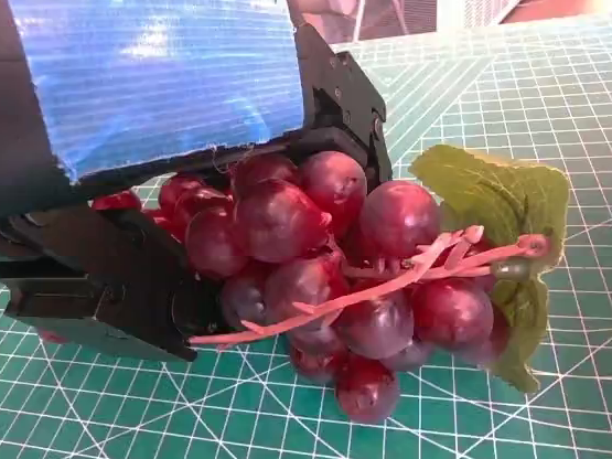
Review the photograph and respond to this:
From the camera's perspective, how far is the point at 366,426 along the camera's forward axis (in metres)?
0.120

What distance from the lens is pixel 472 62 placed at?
253mm

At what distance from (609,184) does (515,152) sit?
38 mm

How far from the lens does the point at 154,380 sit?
144mm

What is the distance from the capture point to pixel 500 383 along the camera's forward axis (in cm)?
12.0

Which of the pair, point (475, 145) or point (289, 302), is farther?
point (475, 145)

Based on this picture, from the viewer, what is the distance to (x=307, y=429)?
12.3cm

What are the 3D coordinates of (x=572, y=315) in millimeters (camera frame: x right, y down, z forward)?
(81, 26, 130)

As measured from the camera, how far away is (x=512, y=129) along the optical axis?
199 mm

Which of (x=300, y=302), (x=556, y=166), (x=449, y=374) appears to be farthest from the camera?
(x=556, y=166)

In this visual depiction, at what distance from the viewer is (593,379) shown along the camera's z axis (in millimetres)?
116

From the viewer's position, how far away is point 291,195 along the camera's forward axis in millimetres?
80

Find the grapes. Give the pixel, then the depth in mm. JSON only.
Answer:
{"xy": [330, 265], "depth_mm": 85}

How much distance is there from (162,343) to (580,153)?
17.9cm

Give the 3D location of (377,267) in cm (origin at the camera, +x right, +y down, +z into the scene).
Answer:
(1.5, 0.8, 9.0)

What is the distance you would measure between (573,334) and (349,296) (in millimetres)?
84

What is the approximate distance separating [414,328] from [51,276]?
0.073 metres

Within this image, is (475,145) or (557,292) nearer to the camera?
(557,292)
